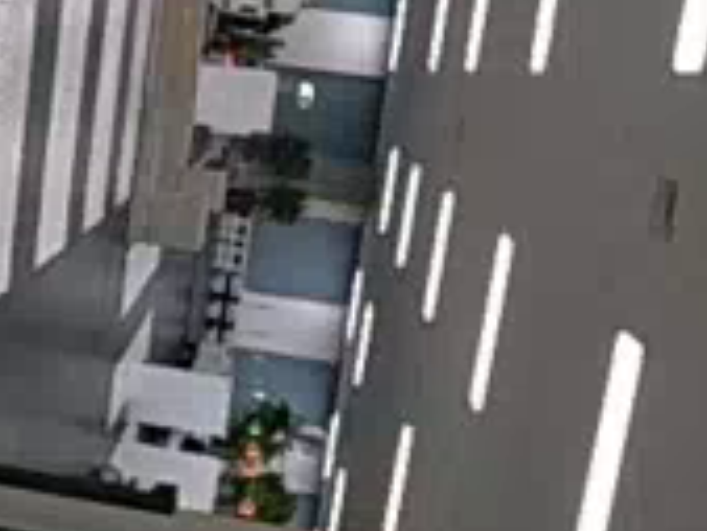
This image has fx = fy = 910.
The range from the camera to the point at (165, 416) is 7.73 m.
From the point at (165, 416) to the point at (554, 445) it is 3.66 m.
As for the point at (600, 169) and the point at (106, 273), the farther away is the point at (106, 273).
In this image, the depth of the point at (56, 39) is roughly 3.74 m.
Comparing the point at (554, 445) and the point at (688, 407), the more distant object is the point at (554, 445).
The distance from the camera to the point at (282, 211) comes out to 14.84 m.
